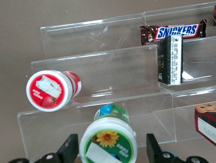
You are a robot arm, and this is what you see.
Calculate the gripper-frame translation, excluding approach, that aligns the gripper with the red gum canister @ [51, 89].
Answer: 8.1 cm left, then 4.7 cm up.
How far must the arm move sideways so the gripper is aligned with the green gum @ [109, 145]?
Answer: 0.2 cm left.
how far forward along the tool axis is the red gum canister @ [51, 89] relative to the finger tips
Answer: 3.6 cm.
Looking at this photo, what's the depth of the green gum @ [109, 145]?
Answer: 13.2 cm.
